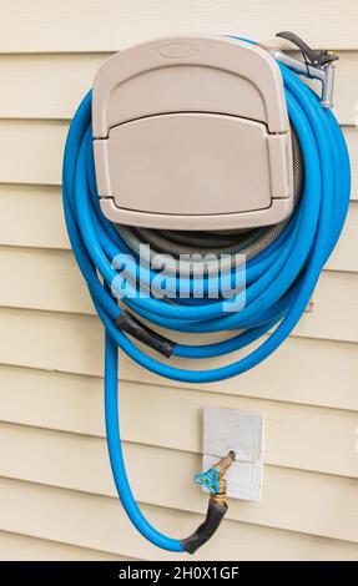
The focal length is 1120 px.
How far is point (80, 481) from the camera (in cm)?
214.2
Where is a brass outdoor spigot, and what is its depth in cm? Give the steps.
Position in the image: (216, 479)
Endpoints: (211, 500), (231, 450)
Apparent size = sqrt((231 - 211)^2 + (500 - 450)^2) = 54 px
True size: about 9.2 cm
Distance = focal length * true size / apparent size = 1120 * 9.2 / 54 = 190.8 cm
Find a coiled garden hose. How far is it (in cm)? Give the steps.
Position in the image: (266, 277)
Endpoints: (112, 471), (318, 101)
Apparent size = sqrt((318 - 112)^2 + (471 - 101)^2) = 423 px
True size: about 68.0 cm
Distance = focal length * true size / apparent size = 1120 * 68.0 / 423 = 180.0 cm
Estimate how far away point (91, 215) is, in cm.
187.7
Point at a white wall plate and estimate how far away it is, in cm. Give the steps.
Position in the image: (242, 445)
Endpoints: (222, 409), (253, 500)
Apparent size = sqrt((253 - 222)^2 + (500 - 409)^2) = 96 px
True size: about 17.2 cm
Distance = focal length * true size / apparent size = 1120 * 17.2 / 96 = 200.7 cm
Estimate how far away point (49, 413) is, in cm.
213.2
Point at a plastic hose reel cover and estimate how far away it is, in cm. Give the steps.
Position in the image: (192, 136)
Endpoints: (95, 89), (292, 181)
Apparent size = sqrt((292 - 95)^2 + (181 - 89)^2) = 217 px
True size: about 33.4 cm
Distance = focal length * true size / apparent size = 1120 * 33.4 / 217 = 172.4 cm
